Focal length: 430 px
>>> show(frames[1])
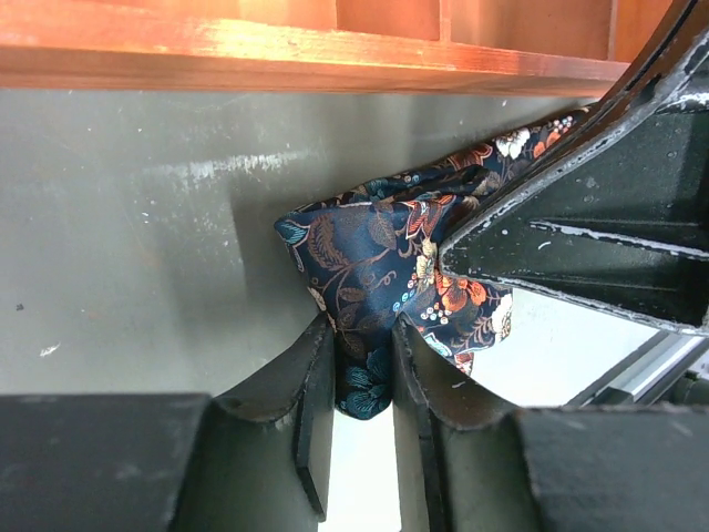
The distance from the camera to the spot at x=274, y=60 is 3.3 inches.
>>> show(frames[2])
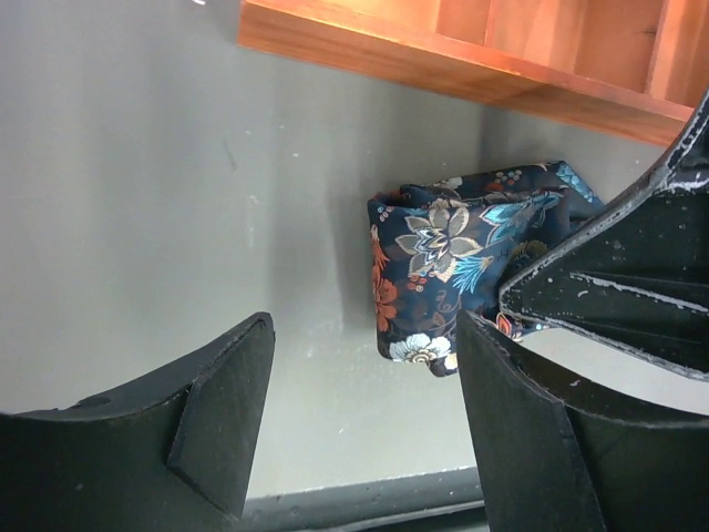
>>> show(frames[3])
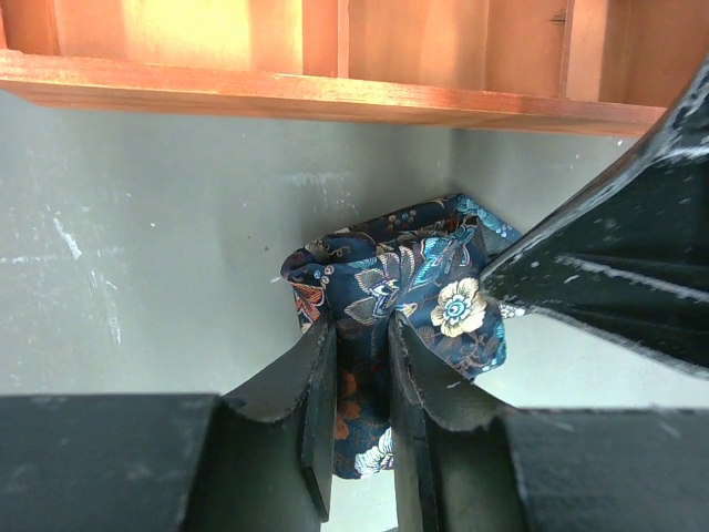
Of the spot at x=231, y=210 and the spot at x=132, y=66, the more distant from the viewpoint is the spot at x=231, y=210.
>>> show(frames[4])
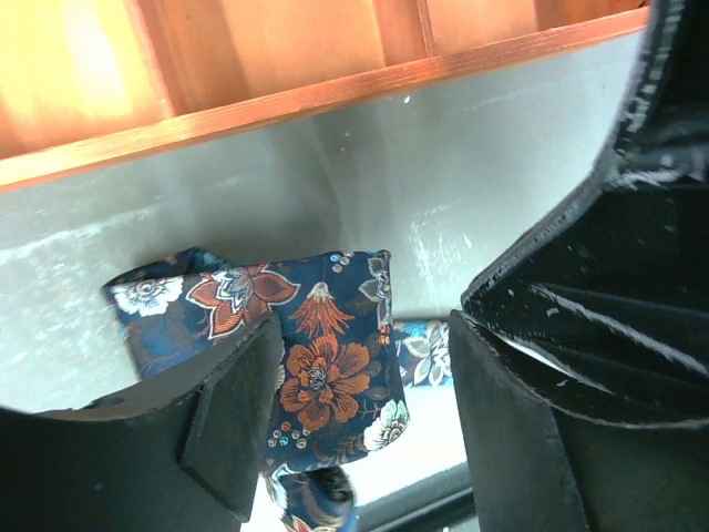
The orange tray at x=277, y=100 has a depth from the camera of 5.4 inches.
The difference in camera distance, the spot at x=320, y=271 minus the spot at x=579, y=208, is 1.9 inches.
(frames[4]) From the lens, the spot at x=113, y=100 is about 6.6 inches away.
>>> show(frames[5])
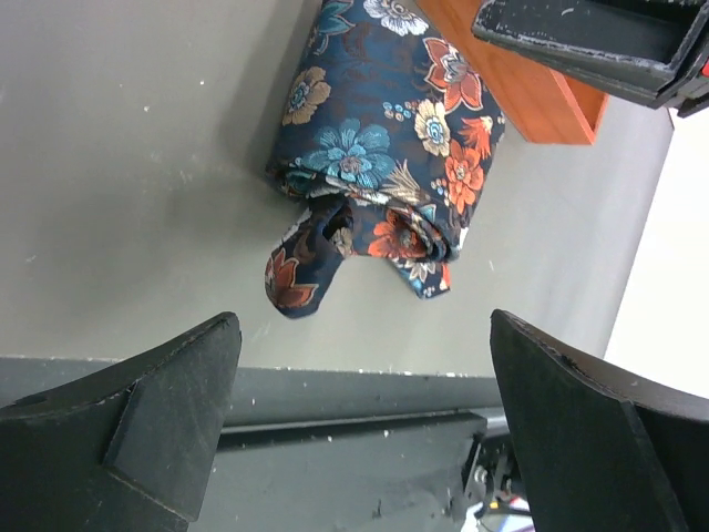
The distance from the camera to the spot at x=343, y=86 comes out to 6.1 inches.
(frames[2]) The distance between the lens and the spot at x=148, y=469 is 2.6 inches.
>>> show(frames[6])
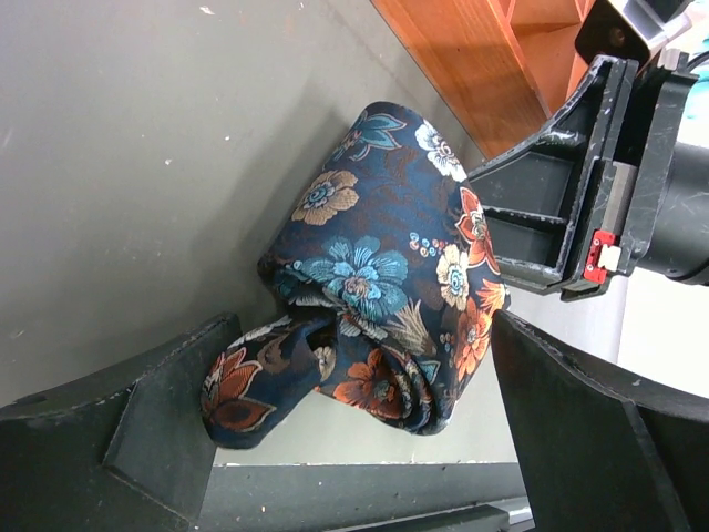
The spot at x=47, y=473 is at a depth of 2.4 inches.
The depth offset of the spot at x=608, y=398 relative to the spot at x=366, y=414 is -5.4 inches.
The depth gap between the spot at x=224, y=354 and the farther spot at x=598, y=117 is 2.1 inches.
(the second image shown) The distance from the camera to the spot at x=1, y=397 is 6.9 inches.
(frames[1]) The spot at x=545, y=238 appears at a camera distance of 5.3 inches.
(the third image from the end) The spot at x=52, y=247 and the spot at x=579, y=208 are 7.7 inches apart.
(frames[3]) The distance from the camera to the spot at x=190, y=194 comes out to 6.4 inches.
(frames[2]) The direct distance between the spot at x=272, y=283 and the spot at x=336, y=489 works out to 4.7 inches.
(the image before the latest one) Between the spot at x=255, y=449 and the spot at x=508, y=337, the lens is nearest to the spot at x=508, y=337.
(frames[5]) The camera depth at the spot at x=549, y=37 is 6.7 inches.
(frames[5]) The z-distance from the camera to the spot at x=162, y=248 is 6.4 inches.
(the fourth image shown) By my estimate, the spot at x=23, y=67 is 6.2 inches from the camera.
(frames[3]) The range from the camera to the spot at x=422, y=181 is 7.7 inches.
